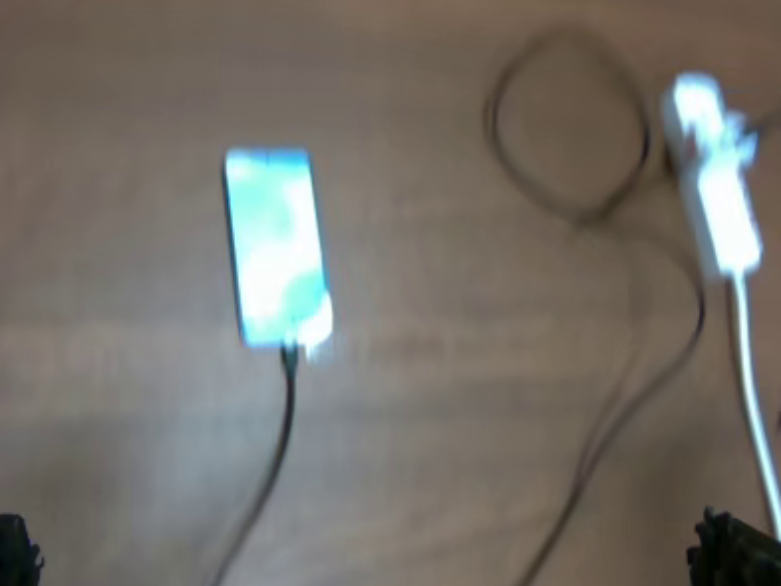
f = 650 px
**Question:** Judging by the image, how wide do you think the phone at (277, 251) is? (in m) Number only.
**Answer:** 0.071

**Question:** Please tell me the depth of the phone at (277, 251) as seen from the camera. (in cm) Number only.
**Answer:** 53.4

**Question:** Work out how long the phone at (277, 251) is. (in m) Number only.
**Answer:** 0.168

